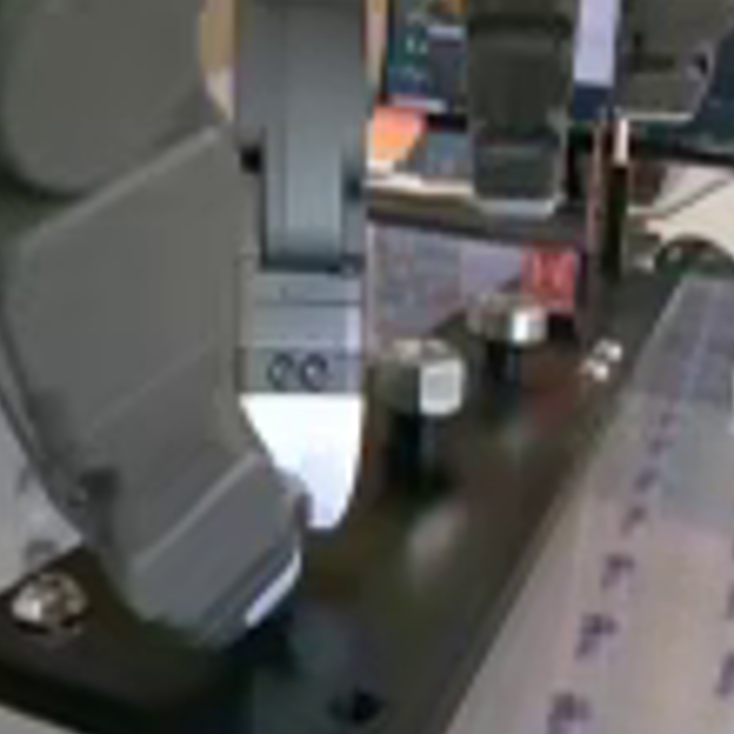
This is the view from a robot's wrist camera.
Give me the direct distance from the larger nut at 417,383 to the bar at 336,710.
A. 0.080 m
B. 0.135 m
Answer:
A
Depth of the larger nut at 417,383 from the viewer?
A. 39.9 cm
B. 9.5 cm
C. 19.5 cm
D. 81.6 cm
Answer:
C
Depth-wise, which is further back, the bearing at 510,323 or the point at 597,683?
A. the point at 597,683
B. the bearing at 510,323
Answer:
B
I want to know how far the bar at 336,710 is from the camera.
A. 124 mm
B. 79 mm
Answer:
A
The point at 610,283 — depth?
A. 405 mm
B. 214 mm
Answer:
A
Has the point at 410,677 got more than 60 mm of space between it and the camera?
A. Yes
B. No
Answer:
A
